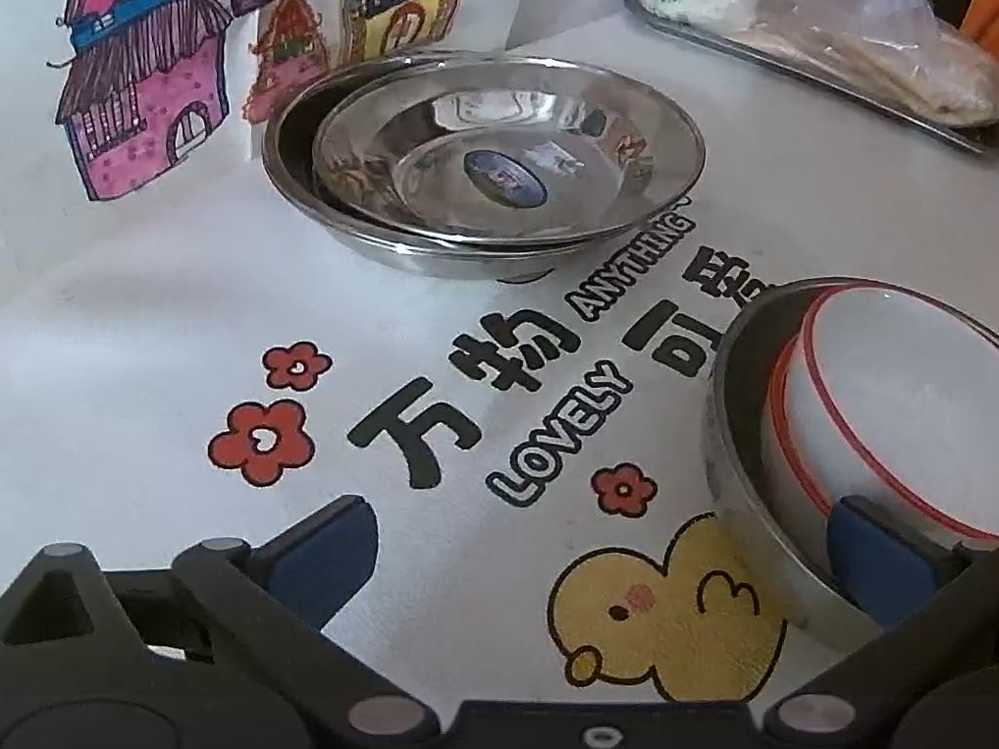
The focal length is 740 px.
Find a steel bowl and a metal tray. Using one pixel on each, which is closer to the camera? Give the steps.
Steel bowl: pixel (472, 148), depth ≈ 31.8 cm
Metal tray: pixel (984, 139), depth ≈ 45.7 cm
Compare the depths: 31.8 < 45.7
Closer: steel bowl
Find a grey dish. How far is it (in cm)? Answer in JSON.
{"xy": [291, 131], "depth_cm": 27.2}
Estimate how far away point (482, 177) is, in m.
0.305
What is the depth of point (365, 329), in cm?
23.8
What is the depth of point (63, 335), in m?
0.203
